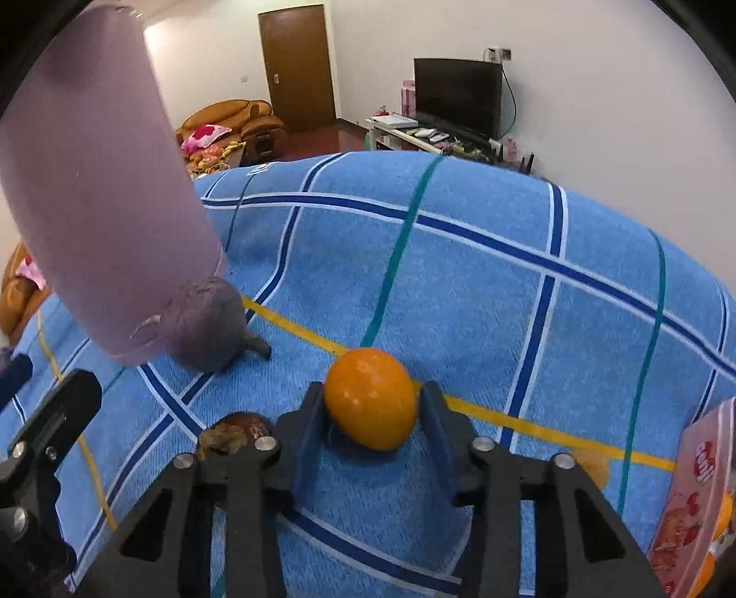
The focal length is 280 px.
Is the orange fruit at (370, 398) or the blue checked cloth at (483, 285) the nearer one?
The orange fruit.
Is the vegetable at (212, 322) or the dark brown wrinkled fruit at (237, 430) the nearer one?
The dark brown wrinkled fruit.
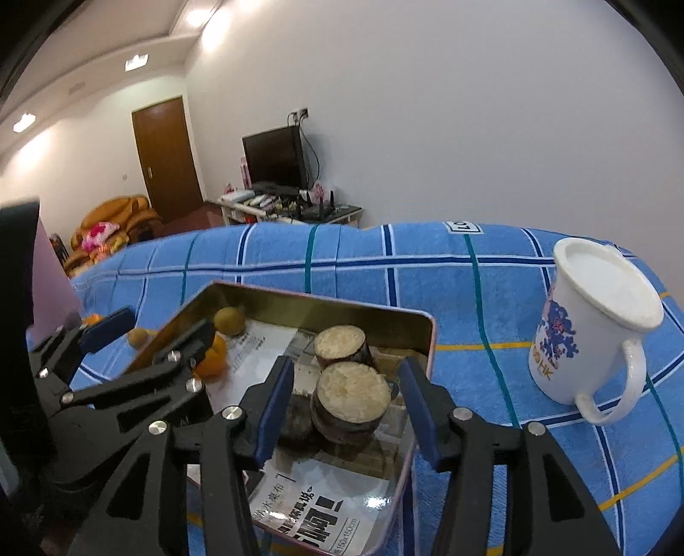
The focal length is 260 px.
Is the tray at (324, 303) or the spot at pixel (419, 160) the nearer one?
The tray at (324, 303).
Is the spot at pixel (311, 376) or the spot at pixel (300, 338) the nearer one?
The spot at pixel (311, 376).
